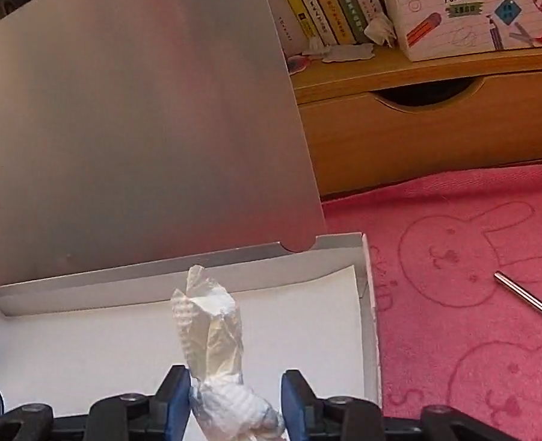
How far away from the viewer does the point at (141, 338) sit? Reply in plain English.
In this image, the depth of the point at (141, 338) is roughly 10.2 inches.

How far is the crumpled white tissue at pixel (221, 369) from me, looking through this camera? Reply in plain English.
The photo places the crumpled white tissue at pixel (221, 369) at a depth of 4.7 inches.

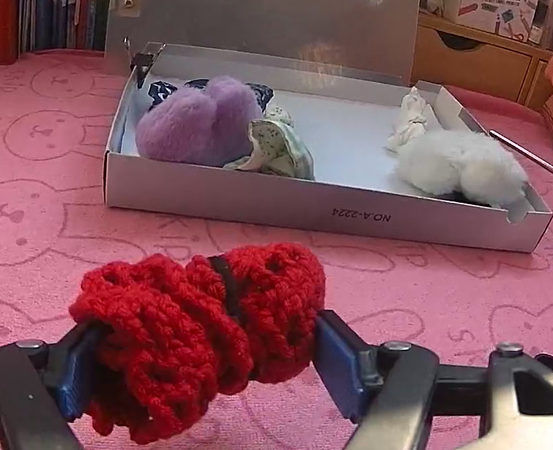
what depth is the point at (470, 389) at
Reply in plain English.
The point at (470, 389) sits 3.9 inches from the camera.

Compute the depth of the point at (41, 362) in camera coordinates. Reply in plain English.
Seen from the camera, the point at (41, 362) lies at a depth of 3.8 inches.

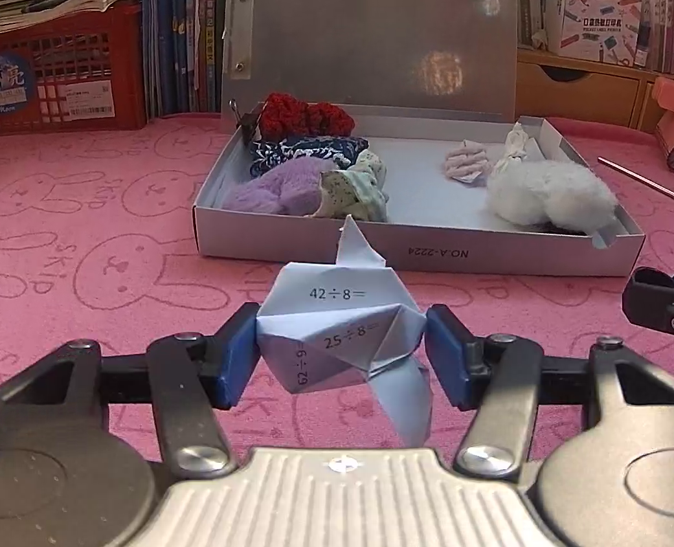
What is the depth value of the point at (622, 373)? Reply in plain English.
The camera sees the point at (622, 373) at a depth of 3.4 inches.

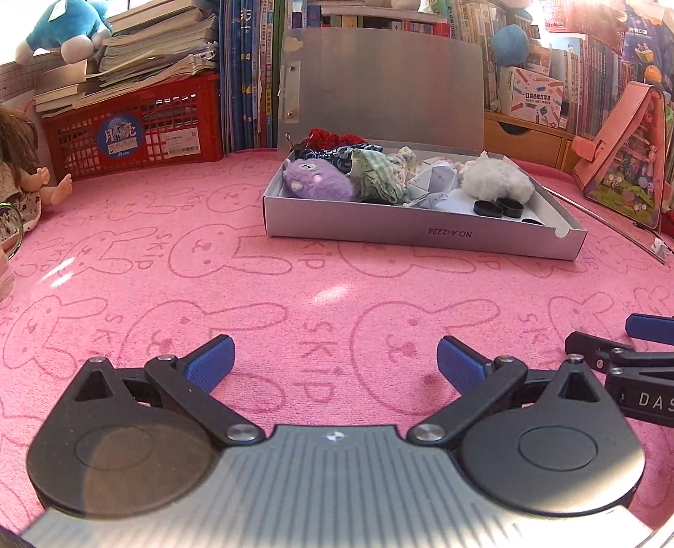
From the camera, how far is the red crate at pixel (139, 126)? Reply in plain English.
By my estimate, the red crate at pixel (139, 126) is 15.8 inches from the camera.

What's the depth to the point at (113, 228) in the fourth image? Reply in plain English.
The point at (113, 228) in the fourth image sits 10.7 inches from the camera.

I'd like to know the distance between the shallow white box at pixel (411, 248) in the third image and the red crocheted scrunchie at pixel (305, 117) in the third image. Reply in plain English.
Taking depth into account, the shallow white box at pixel (411, 248) in the third image and the red crocheted scrunchie at pixel (305, 117) in the third image are 7.4 inches apart.

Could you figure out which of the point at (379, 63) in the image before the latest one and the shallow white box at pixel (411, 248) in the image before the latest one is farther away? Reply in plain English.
Of the point at (379, 63) in the image before the latest one and the shallow white box at pixel (411, 248) in the image before the latest one, the camera is farther from the point at (379, 63) in the image before the latest one.

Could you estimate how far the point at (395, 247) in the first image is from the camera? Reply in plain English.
The distance between the lens and the point at (395, 247) in the first image is 10.6 inches.

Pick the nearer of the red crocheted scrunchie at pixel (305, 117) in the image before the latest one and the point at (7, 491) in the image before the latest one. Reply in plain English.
Between the red crocheted scrunchie at pixel (305, 117) in the image before the latest one and the point at (7, 491) in the image before the latest one, the lens is nearest to the point at (7, 491) in the image before the latest one.

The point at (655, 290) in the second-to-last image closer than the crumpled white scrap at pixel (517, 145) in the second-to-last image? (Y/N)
Y.

